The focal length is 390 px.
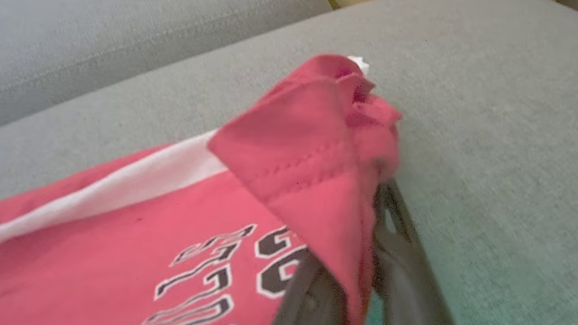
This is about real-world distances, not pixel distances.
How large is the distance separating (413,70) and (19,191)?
24.3 cm

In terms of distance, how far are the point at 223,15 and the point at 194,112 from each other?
0.757ft

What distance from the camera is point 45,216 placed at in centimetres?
20.2

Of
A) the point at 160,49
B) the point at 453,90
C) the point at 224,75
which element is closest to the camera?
the point at 453,90

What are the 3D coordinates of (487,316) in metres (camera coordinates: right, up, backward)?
(0.070, -0.056, -0.130)

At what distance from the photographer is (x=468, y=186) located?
0.167 meters

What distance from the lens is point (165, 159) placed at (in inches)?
7.61

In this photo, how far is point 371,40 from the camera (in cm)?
27.6

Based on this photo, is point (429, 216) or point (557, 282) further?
point (429, 216)

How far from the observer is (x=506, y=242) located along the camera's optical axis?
0.145 meters

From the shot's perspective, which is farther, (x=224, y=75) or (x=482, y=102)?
(x=224, y=75)

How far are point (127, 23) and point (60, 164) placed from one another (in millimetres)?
259

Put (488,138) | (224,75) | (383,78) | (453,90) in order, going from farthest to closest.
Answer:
(224,75) → (383,78) → (453,90) → (488,138)

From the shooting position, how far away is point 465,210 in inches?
6.28

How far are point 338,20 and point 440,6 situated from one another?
8.4 centimetres

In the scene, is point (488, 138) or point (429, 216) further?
point (488, 138)

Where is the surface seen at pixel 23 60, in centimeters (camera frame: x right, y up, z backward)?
(-28.5, 11.2, -46.8)

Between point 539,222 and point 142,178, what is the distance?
0.180 meters

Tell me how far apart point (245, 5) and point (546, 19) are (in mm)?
315

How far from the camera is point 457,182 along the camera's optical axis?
0.170 metres

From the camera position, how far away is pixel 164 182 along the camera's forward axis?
197 millimetres

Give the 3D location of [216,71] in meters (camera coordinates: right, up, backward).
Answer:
(-0.052, 0.066, -0.294)

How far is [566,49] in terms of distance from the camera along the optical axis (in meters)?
0.222
